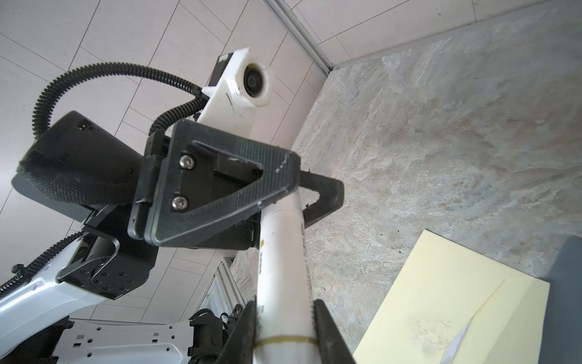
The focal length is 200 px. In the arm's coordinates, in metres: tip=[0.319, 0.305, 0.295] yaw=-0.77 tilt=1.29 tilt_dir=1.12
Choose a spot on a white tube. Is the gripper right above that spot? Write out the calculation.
White tube: at (283, 268)
Going straight down, the gripper lands at: (447, 348)
Error right in the image ≈ 0.014 m (as if seen from straight overhead; perspective puts the point's pixel left of the landing spot)
Error up in the image ≈ 0.013 m
Image right, in the arm's axes = (cos(yaw), sin(yaw)) = (cos(-0.77), sin(-0.77)) = (0.718, -0.696)
Image up, in the arm's axes = (-sin(yaw), cos(yaw)) = (0.696, 0.718)
Move = error right × image right + error up × image up = 0.014 × (0.718, -0.696) + 0.013 × (0.696, 0.718) = (0.019, 0.000) m
Goal = tip + move = (0.319, 0.305) + (0.019, 0.000) = (0.338, 0.305) m
Distance to move = √(0.019² + 0.000²) = 0.019 m
Lined up (within 0.02 m)? 0.019 < 0.02, so yes
